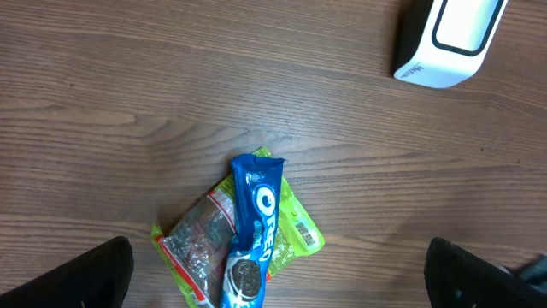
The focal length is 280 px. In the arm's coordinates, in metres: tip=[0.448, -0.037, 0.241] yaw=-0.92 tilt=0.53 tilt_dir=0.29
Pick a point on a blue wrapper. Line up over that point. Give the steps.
Blue wrapper: at (257, 170)
Spot straight below the gripper: (235, 193)
Offset right in the picture ≈ 0.022 m
Offset up in the picture ≈ 0.024 m
Picture right, in the arm's axes = (cos(yaw), sin(yaw)) = (cos(-0.92), sin(-0.92)) = (0.606, -0.796)
Picture up, in the arm's axes = (-sin(yaw), cos(yaw)) = (0.796, 0.606)
Move = offset right × picture right + offset up × picture up = 0.022 × (0.606, -0.796) + 0.024 × (0.796, 0.606) = (0.032, -0.003) m
New position = tip + move = (0.448, -0.037) + (0.032, -0.003) = (0.480, -0.040) m
Length of the move = √(0.032² + (-0.003)²) = 0.032 m
Lined up to begin with (within 0.02 m)? 0.032 ≥ 0.02, so no
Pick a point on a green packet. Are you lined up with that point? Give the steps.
Green packet: at (192, 249)
Spot straight below the gripper: (235, 193)
Offset right in the picture ≈ -0.043 m
Offset up in the picture ≈ -0.059 m
Picture right, in the arm's axes = (cos(yaw), sin(yaw)) = (cos(-0.92), sin(-0.92)) = (0.606, -0.796)
Picture up, in the arm's axes = (-sin(yaw), cos(yaw)) = (0.796, 0.606)
Move = offset right × picture right + offset up × picture up = -0.043 × (0.606, -0.796) + (-0.059) × (0.796, 0.606) = (-0.073, -0.002) m
New position = tip + move = (0.448, -0.037) + (-0.073, -0.002) = (0.375, -0.039) m
Length of the move = √((-0.073)² + (-0.002)²) = 0.073 m
Lined up (within 0.02 m)? 0.073 ≥ 0.02, so no
